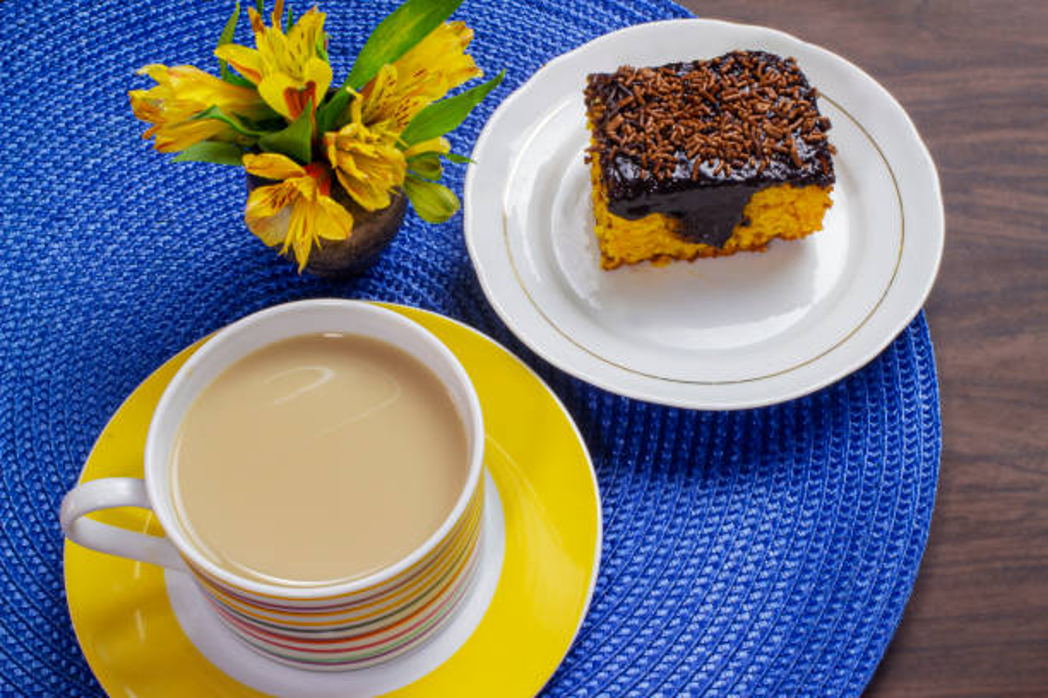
length (the yellow alstroemeria flower at pixel (187, 105)): 44 millimeters
true width of the chocolate frosting topping at pixel (706, 137): 89 millimeters
range the chocolate frosting topping at pixel (706, 137) to the yellow alstroemeria flower at pixel (187, 105): 195 millimeters
the yellow cake layer at pixel (672, 247) real-world length: 87 millimeters
